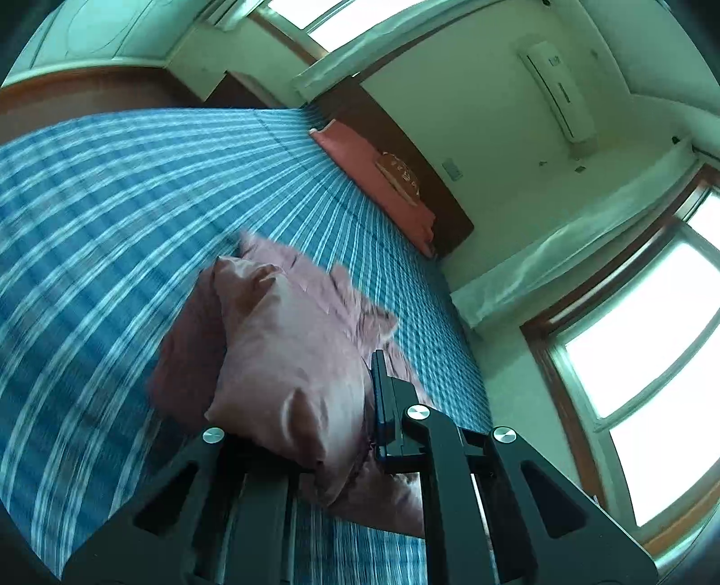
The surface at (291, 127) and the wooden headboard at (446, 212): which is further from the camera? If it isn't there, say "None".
wooden headboard at (446, 212)
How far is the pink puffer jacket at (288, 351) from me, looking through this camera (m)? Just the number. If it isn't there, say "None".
0.08
